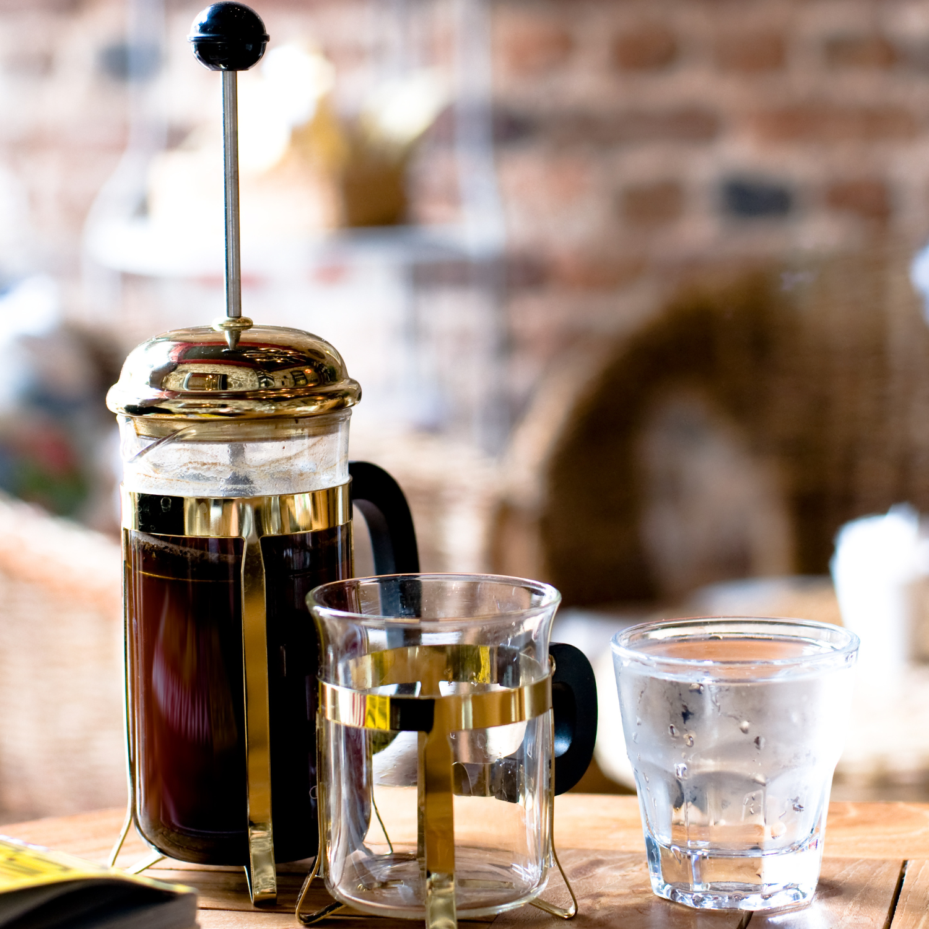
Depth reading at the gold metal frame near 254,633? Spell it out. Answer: Sixty-nine centimetres
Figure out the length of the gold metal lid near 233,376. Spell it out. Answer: Eight centimetres
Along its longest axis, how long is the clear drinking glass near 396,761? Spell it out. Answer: Eleven centimetres
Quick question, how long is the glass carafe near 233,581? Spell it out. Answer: Eighteen centimetres
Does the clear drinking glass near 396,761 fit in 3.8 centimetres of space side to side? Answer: No
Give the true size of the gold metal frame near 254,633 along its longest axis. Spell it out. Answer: Thirteen centimetres
